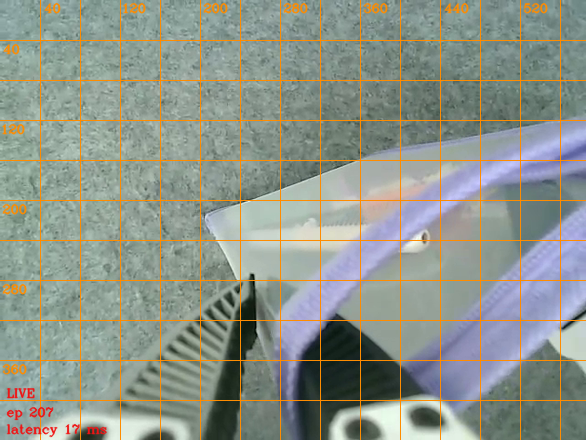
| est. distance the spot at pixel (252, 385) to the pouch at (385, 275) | 0.118 metres |
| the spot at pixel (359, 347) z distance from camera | 0.099 metres |
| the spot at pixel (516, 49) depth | 0.342 metres |
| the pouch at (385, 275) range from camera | 0.288 metres |
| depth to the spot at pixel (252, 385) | 0.282 metres |
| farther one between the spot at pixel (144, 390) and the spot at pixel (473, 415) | the spot at pixel (473, 415) |
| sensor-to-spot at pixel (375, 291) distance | 0.286 metres |
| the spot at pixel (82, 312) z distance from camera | 0.272 metres |
